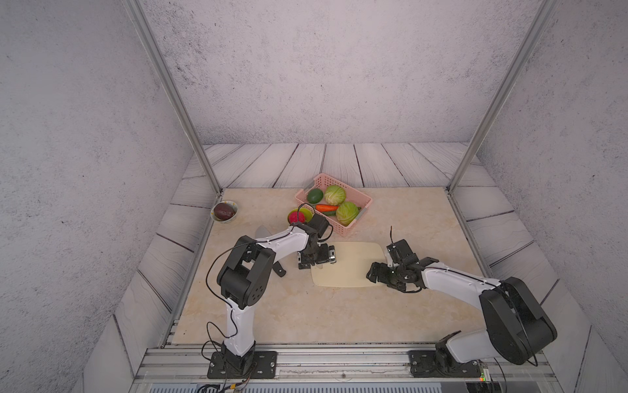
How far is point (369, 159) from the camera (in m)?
1.139
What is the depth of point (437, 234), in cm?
106.0
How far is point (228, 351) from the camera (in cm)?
63.6
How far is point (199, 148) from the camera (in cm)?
106.6
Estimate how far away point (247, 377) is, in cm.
72.0
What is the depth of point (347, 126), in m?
1.019
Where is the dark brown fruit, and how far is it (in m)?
(223, 211), 1.065 m
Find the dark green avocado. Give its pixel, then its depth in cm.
(314, 195), 115.0 cm
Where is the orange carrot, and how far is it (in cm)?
(320, 207), 112.0 cm
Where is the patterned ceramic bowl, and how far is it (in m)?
(234, 204), 1.118 m
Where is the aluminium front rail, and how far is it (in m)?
(343, 365), 0.756 m
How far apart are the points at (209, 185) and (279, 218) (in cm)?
40.4
